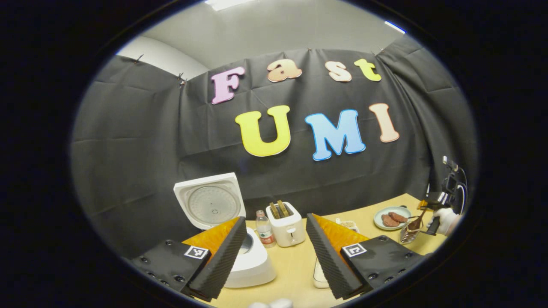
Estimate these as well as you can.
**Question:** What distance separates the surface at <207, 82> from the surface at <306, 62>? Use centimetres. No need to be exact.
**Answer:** 84 cm

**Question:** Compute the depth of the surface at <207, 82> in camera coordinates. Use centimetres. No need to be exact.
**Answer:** 93 cm

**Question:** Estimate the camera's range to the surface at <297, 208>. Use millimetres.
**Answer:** 853 mm

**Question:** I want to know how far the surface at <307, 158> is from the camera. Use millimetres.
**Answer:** 830 mm

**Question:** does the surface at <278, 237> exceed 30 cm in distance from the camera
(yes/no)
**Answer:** yes

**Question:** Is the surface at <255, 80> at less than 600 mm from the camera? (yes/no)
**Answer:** no

